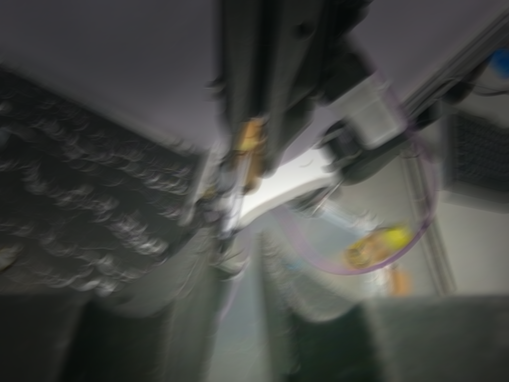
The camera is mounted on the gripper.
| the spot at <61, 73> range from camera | 76.5 centimetres |
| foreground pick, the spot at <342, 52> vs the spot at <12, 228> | the spot at <342, 52> |
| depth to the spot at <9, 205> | 55.3 centimetres |
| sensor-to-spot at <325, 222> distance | 96.0 centimetres |
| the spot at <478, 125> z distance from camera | 69.2 centimetres |
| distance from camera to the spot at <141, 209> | 68.3 centimetres |
